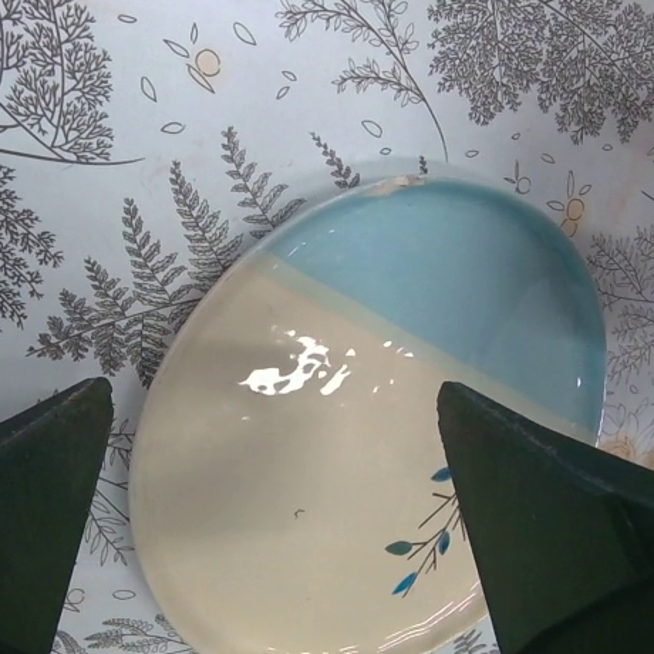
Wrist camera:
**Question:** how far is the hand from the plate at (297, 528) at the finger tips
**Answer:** 8.5 cm

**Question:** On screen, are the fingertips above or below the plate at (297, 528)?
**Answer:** above

